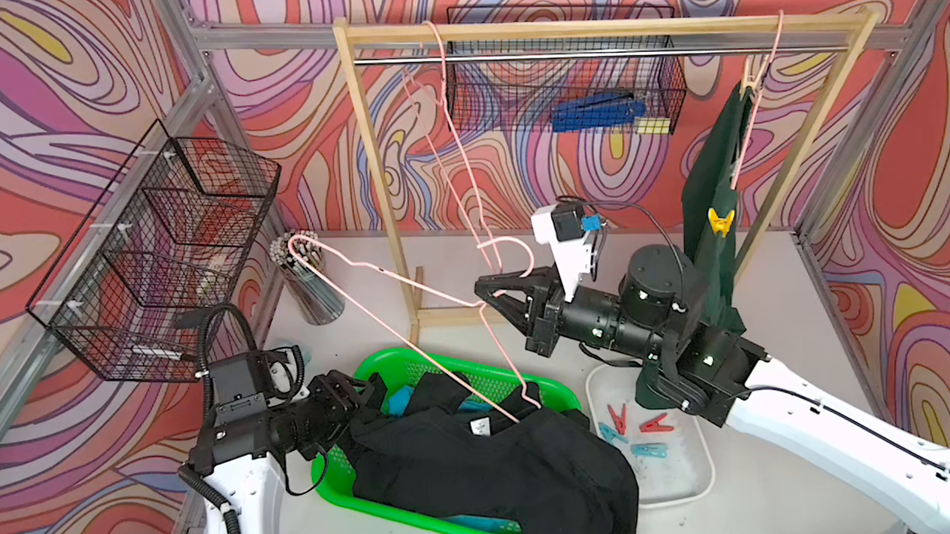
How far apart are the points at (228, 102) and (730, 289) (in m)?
0.976
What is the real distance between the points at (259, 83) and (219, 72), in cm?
6.7
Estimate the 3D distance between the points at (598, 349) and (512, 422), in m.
0.192
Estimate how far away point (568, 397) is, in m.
0.874
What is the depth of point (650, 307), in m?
0.483
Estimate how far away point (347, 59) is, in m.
0.617
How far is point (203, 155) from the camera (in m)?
0.958
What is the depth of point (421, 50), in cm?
96.0
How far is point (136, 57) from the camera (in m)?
0.802
